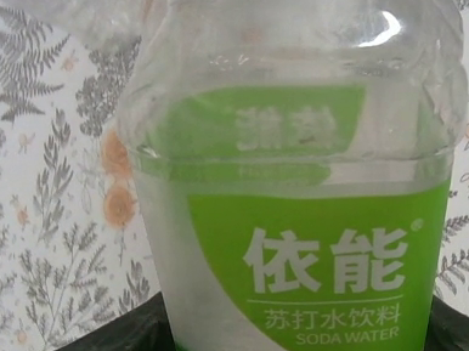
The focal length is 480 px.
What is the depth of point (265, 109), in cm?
6.8
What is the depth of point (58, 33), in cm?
38.3
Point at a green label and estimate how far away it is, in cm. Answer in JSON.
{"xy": [329, 276], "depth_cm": 7.8}
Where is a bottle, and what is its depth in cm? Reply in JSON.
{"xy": [292, 109], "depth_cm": 6.8}
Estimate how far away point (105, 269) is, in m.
0.355
